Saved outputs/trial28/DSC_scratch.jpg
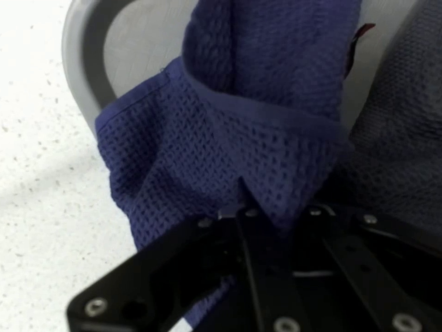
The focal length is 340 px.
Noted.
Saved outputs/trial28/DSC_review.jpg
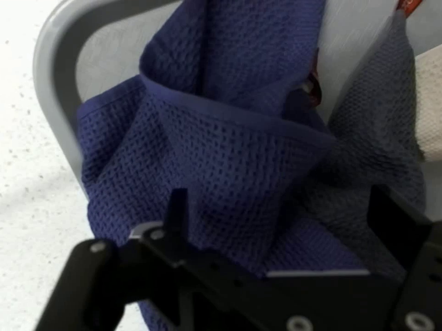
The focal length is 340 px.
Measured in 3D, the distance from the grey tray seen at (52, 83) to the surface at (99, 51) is 34 mm.
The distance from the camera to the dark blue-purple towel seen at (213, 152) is 158 mm.
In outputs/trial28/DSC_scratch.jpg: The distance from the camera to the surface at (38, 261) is 235 mm.
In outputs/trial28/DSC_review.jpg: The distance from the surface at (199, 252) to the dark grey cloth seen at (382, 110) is 172 mm.
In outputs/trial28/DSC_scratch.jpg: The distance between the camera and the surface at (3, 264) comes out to 231 mm.
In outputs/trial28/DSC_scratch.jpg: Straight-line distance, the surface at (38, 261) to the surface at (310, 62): 222 mm.
